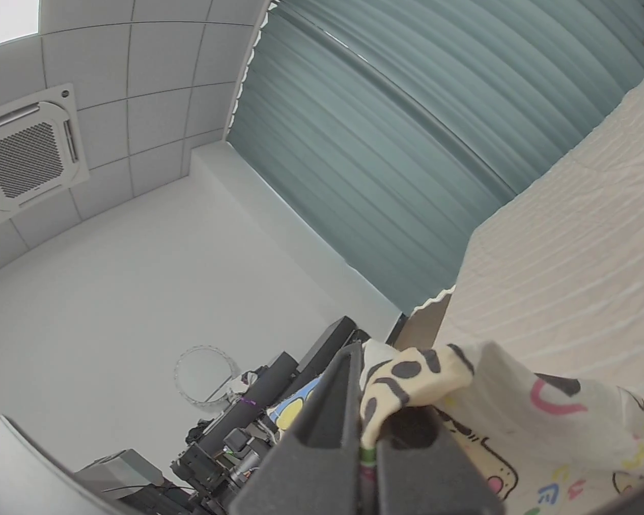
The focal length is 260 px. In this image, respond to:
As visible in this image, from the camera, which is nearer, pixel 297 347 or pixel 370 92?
pixel 370 92

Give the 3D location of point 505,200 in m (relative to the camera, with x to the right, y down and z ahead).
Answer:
(1.241, -0.354, 1.495)

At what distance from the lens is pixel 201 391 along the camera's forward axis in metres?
2.018

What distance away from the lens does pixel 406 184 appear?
190.7 centimetres

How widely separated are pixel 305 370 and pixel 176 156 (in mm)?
2471

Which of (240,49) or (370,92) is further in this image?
(240,49)

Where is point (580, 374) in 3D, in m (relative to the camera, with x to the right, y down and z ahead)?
(0.464, 0.247, 0.339)

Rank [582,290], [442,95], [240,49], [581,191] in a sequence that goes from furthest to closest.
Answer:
[240,49]
[442,95]
[581,191]
[582,290]

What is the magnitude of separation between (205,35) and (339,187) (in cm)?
174.9

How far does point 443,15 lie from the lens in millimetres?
1067

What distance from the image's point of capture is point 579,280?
499mm

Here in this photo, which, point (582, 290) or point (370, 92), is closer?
point (582, 290)

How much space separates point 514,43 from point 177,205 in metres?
3.278

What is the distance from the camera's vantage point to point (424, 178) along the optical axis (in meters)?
1.790

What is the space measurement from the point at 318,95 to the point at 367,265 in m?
1.654

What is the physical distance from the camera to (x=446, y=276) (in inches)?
84.62

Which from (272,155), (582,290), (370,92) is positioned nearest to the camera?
(582,290)

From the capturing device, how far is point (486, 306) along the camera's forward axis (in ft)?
2.805

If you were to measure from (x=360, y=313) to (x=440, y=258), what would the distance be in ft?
3.062

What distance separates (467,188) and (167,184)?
305.5 cm

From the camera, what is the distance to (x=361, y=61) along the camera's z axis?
1550 mm

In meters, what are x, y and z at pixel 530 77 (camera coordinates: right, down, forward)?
(1.196, -1.007, 0.992)

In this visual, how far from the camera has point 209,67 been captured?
74.94 inches
